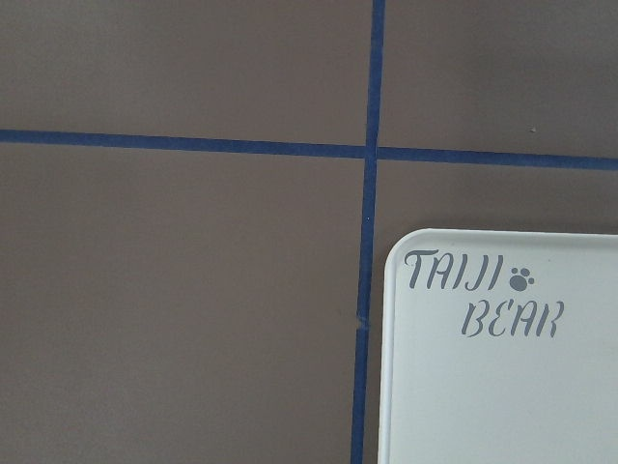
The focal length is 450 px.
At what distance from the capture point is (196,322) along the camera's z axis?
0.359 metres

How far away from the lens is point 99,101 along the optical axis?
0.354 metres

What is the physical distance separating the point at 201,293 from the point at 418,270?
0.174 m

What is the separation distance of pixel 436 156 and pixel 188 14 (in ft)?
0.738

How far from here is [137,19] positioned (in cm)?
35.2

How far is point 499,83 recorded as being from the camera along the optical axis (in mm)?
355

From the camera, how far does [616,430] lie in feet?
1.188

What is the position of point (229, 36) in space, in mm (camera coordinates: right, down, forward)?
(-63, -156, 353)

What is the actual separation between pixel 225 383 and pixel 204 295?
0.073 metres

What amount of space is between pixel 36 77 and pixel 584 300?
471mm

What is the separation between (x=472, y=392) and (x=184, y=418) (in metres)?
0.232

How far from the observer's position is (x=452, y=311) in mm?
359

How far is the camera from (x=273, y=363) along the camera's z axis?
360 mm

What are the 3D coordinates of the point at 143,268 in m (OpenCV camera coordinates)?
(-0.132, 0.027, 0.358)

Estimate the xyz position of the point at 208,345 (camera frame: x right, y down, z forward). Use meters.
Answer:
(-0.081, 0.089, 0.360)

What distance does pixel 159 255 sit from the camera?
1.173ft

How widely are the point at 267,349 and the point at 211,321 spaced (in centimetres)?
5.0

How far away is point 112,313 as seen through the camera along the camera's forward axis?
1.176 feet
